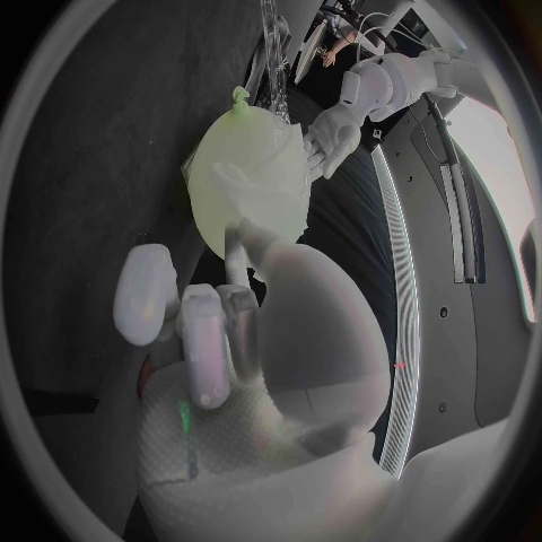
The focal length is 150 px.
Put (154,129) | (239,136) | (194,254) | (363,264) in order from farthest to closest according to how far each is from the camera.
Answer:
1. (363,264)
2. (194,254)
3. (239,136)
4. (154,129)

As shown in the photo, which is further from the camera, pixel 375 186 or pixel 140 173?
pixel 375 186

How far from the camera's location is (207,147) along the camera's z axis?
0.391 ft

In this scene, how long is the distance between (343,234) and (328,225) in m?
0.166

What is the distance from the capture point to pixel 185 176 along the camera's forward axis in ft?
0.488

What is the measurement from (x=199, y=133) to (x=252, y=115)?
2.95 inches

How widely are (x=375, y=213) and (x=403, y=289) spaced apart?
740mm

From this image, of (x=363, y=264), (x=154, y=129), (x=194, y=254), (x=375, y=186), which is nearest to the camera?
(x=154, y=129)

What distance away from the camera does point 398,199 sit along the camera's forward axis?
143.2 centimetres

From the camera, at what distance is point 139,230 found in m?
0.110

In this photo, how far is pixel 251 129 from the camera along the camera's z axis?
0.110 m

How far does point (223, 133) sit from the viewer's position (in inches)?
4.42

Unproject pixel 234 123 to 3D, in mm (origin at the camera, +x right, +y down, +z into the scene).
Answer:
(-29, -104, 110)

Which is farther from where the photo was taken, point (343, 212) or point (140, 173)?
point (343, 212)

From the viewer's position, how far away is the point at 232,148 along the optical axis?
0.113 metres

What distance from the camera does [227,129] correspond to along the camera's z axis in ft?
0.364

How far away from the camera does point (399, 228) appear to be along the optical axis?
1.354m

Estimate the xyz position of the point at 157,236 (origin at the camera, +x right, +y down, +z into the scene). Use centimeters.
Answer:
(-12.3, -3.1, 14.5)

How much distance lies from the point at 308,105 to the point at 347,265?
2.021 metres

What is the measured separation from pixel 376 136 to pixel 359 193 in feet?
5.091

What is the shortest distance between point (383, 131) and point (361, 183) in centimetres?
136.3

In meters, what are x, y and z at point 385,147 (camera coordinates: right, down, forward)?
(1.971, -1.644, 1.755)

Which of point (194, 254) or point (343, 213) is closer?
point (194, 254)
